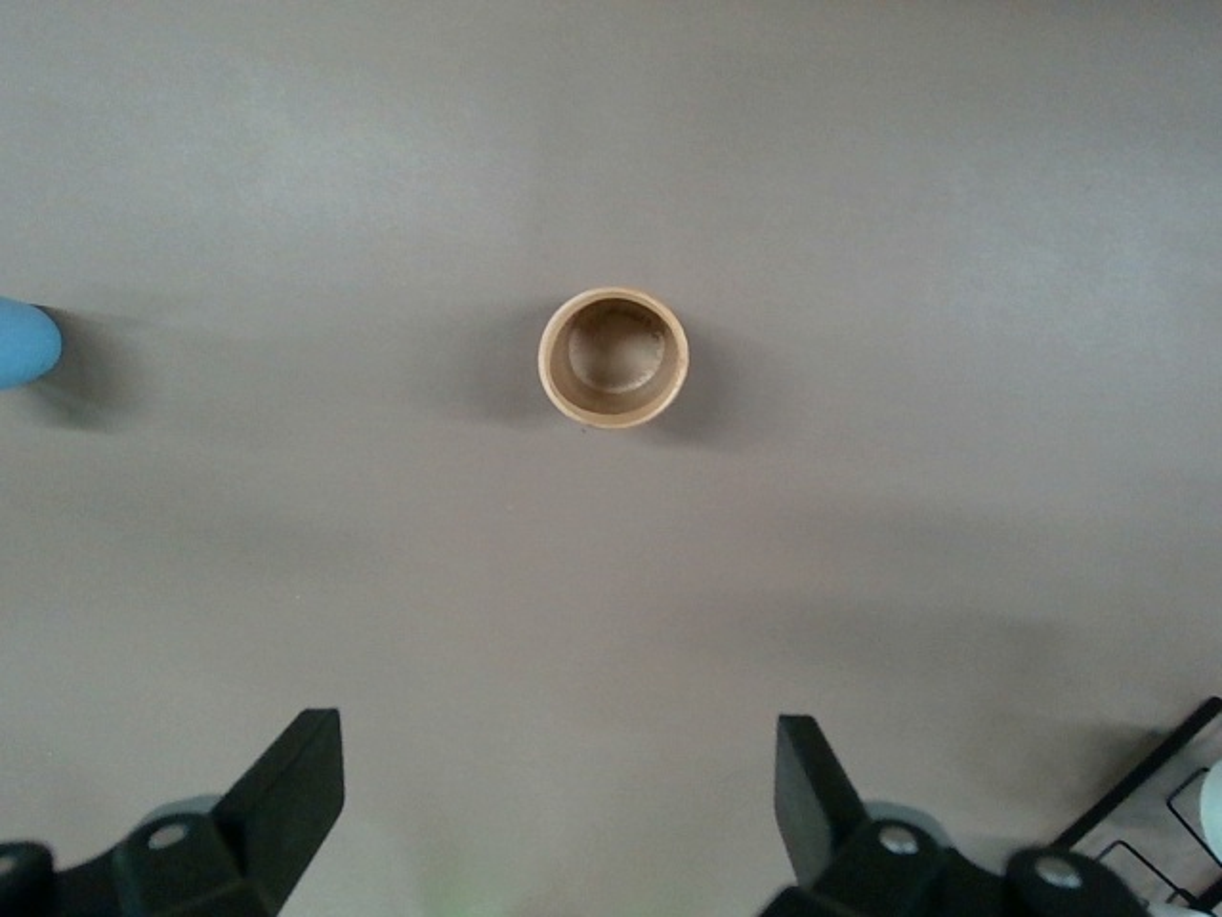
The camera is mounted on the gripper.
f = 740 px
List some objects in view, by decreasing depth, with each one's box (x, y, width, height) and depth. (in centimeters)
- black wire rack: [1056, 697, 166, 220]; 59.5 cm
- wooden cup: [538, 287, 151, 143]; 52.8 cm
- blue object: [0, 298, 63, 92]; 51.3 cm

